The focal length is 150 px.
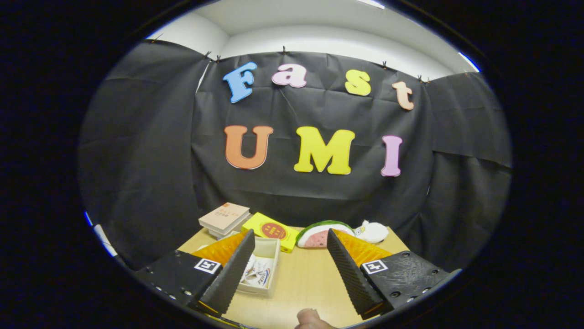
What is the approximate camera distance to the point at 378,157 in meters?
0.830

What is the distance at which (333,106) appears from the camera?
0.828 m

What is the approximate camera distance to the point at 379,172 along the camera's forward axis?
2.738 ft

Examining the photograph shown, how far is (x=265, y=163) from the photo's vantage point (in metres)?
0.888

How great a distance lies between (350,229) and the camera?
0.613 meters

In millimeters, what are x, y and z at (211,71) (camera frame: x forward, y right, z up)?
(794, -706, 930)

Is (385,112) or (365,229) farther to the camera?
(385,112)

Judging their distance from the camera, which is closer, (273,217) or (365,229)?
(365,229)

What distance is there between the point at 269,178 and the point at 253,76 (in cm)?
84.7

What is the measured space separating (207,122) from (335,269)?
1220 millimetres

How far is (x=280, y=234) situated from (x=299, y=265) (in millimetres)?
205

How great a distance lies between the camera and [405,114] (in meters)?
0.776

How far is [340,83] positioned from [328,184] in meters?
0.778

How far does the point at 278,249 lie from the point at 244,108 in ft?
3.072

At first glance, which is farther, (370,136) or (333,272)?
(370,136)

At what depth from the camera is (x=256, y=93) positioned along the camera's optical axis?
85.3 centimetres

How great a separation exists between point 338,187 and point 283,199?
1.160ft

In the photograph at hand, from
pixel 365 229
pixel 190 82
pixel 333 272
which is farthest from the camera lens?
pixel 190 82

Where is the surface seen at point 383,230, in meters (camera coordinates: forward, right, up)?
(0.573, 0.435, -0.359)

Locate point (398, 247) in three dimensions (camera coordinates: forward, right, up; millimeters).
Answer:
(490, 516, -462)

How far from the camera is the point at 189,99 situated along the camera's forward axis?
76.6 cm

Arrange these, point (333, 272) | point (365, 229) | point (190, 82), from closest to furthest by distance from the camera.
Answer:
point (333, 272), point (365, 229), point (190, 82)

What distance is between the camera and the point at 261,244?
0.471m
